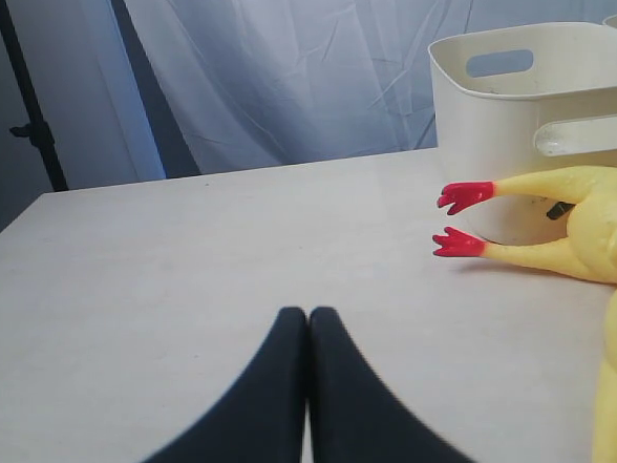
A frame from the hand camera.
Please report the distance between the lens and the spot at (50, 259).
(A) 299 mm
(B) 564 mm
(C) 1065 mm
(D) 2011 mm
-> (B) 564 mm
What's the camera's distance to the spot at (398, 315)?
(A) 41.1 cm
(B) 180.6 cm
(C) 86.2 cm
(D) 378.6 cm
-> (A) 41.1 cm
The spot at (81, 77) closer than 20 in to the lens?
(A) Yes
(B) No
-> (B) No
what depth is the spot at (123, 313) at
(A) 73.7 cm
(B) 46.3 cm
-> (B) 46.3 cm
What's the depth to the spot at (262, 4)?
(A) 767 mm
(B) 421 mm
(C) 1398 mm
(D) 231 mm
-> (A) 767 mm
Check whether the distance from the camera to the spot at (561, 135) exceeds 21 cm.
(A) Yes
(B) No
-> (A) Yes
